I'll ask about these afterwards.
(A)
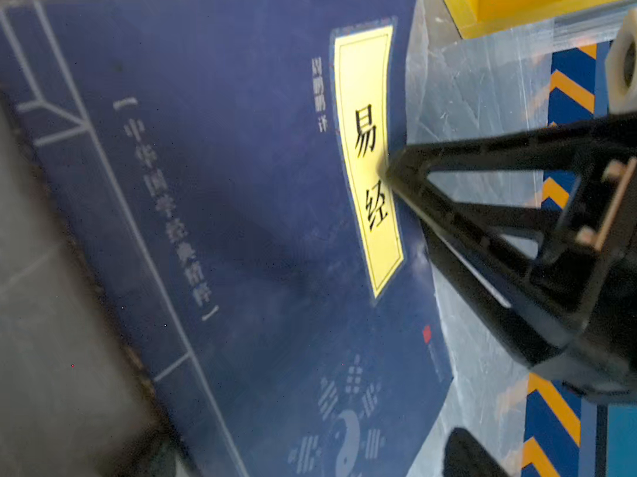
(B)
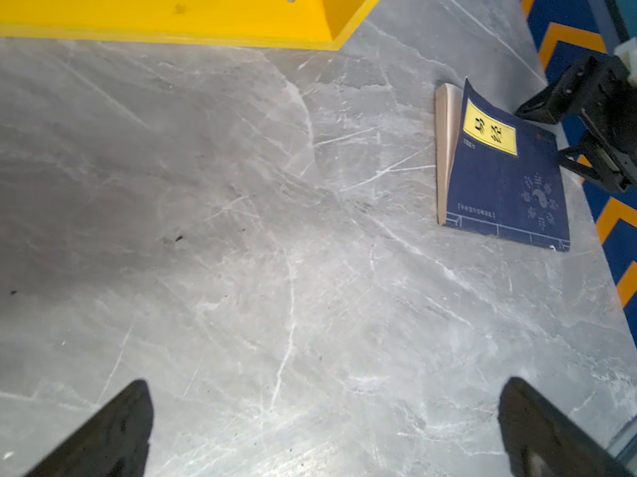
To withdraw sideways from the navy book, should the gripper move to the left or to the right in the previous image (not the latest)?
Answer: Right
